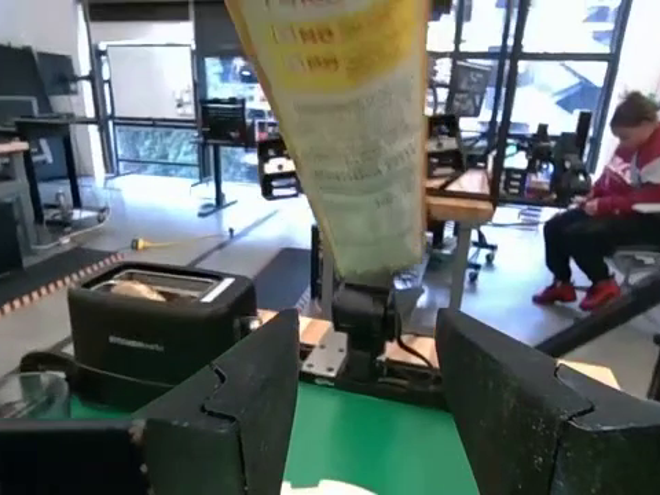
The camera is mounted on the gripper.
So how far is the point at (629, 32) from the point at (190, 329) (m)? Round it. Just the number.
4.40
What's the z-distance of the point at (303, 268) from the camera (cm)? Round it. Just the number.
334
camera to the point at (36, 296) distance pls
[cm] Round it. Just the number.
273
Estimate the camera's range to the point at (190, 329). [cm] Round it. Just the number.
50
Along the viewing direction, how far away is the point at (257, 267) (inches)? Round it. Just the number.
131
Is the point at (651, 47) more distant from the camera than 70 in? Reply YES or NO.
YES
